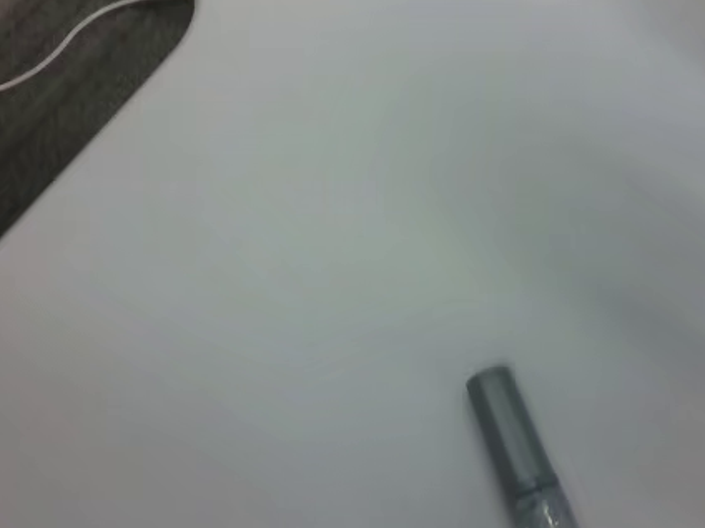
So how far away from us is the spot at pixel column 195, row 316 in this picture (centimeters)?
26.3 cm

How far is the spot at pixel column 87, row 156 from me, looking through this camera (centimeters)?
28.0 cm

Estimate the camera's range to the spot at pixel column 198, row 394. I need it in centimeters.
25.3 cm

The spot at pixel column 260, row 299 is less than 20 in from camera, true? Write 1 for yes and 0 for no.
1

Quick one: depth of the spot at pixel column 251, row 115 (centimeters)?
29.6 cm

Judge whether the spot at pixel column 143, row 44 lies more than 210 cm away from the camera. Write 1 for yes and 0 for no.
0

